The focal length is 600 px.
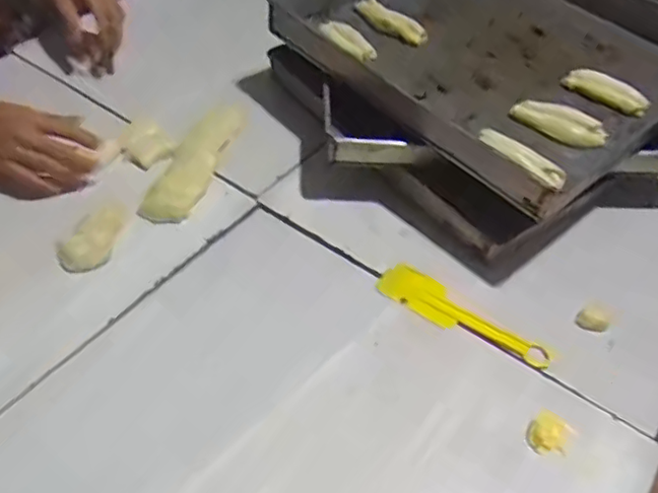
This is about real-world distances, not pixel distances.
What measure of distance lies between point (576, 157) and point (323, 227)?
0.311 m

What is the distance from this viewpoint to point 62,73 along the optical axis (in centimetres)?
89.7

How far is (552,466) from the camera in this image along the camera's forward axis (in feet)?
1.761

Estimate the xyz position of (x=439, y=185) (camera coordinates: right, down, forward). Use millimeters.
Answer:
(126, -70, 689)

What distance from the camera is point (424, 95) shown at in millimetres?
754

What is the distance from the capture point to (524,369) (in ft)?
1.954

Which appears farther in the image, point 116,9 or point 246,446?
point 116,9

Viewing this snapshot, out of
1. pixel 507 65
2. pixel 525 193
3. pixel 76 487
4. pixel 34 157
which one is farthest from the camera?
pixel 507 65

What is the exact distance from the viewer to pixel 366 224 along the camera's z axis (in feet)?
2.355

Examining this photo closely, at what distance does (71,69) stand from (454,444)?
75.7 centimetres

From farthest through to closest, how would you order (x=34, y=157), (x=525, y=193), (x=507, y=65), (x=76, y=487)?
(x=507, y=65) → (x=34, y=157) → (x=525, y=193) → (x=76, y=487)

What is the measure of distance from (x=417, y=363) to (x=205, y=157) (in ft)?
1.253

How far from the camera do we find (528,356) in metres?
0.614

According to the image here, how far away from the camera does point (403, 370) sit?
1.885 ft

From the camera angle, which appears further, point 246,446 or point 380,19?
point 380,19

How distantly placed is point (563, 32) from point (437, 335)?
54.0 centimetres

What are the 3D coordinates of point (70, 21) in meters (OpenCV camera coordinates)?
(-0.371, -0.323, 0.865)

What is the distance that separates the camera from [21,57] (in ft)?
2.892

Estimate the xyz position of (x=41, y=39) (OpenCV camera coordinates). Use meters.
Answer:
(-0.421, -0.304, 0.882)

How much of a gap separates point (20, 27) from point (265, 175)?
0.443 meters

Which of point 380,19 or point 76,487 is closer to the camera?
point 76,487

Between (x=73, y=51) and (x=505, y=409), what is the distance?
2.520 feet

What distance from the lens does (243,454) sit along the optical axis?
0.565 meters
